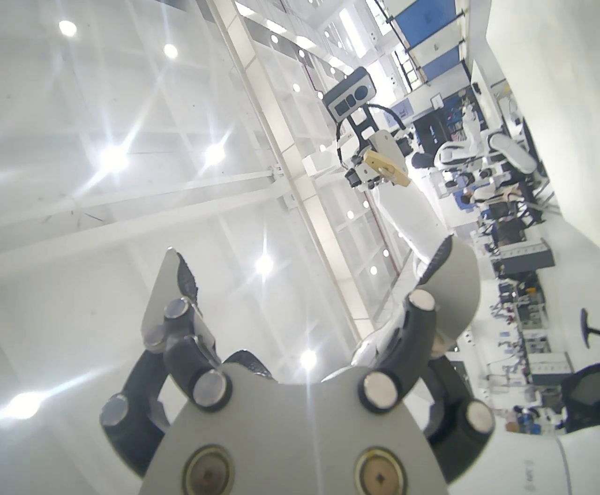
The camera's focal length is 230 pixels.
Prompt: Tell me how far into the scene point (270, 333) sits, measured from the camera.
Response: 412.3 centimetres

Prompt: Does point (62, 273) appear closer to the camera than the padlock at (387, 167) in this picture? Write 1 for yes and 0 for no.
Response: 0

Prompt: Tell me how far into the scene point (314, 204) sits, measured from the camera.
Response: 483.8 centimetres

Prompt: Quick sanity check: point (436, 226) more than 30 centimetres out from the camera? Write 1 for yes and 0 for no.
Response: 1

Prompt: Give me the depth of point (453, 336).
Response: 7.6 centimetres

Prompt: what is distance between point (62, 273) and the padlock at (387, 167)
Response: 439.3 centimetres

